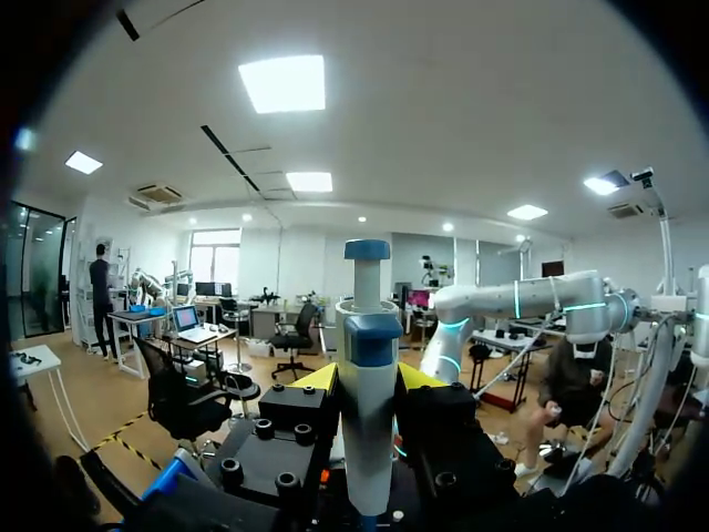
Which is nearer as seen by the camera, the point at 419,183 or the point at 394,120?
the point at 394,120

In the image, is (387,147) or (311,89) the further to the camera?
(387,147)

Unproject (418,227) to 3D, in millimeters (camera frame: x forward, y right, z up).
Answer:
(5085, 1185, 1100)

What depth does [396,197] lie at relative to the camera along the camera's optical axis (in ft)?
11.849

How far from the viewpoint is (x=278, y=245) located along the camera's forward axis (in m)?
5.141

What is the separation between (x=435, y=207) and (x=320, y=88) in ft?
10.264

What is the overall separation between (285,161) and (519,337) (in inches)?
128.94

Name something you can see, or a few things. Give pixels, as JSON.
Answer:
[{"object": "pipette", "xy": [368, 334]}]

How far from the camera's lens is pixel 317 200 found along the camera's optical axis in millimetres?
3696

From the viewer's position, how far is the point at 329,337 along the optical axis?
2104mm

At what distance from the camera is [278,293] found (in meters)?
5.056

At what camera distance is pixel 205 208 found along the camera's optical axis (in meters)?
3.426

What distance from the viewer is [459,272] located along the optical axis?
581.9 cm

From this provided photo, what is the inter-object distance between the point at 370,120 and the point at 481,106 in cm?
94.9

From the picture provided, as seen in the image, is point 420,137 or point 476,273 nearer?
point 420,137

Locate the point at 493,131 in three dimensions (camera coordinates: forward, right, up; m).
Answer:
(1.593, 1.162, 1.320)

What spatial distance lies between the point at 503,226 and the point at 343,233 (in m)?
3.594

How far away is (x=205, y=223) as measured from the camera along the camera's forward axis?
4357 millimetres
